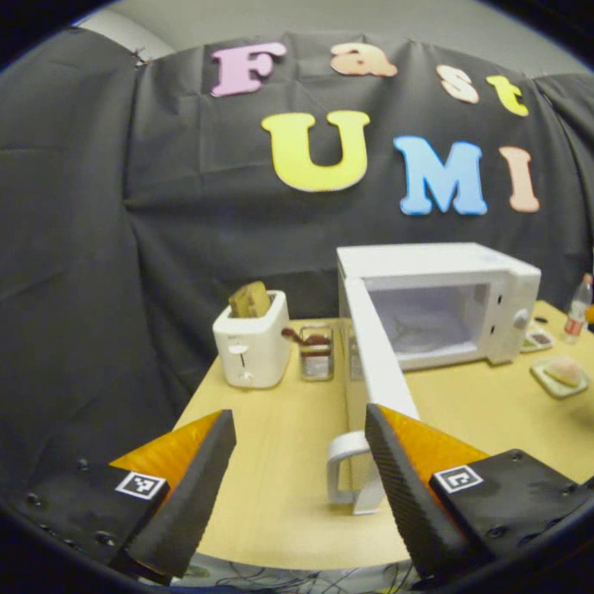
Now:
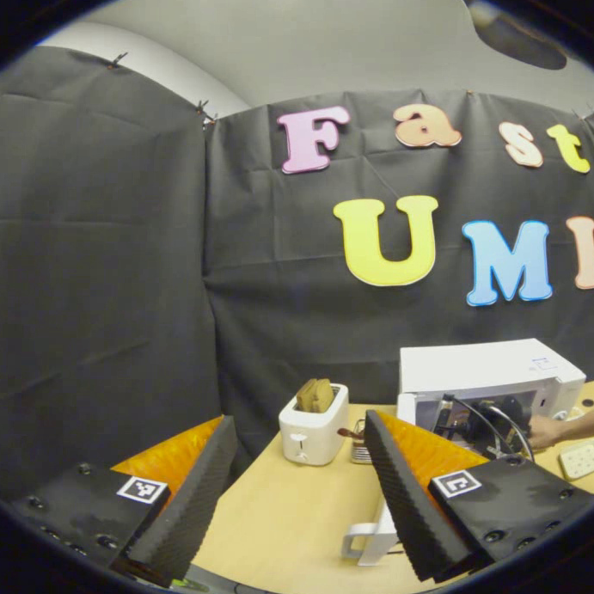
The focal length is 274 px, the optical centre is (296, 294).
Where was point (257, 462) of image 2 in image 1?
[197, 394]
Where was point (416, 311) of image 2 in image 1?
[348, 219]
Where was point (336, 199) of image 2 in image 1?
[265, 115]
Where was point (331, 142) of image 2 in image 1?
[264, 69]
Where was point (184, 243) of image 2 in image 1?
[105, 166]
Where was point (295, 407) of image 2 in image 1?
[230, 315]
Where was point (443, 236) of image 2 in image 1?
[375, 150]
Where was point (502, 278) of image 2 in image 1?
[436, 189]
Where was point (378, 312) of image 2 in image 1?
[309, 220]
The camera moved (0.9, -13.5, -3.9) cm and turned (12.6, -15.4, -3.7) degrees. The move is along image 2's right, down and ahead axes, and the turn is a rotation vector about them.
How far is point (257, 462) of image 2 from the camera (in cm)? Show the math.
In image 1: (197, 394)
Lens distortion: too large to triangulate
Depth ≈ 57.7 cm
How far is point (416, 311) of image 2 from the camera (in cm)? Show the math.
In image 1: (348, 219)
Lens distortion: too large to triangulate
Depth ≈ 83.1 cm
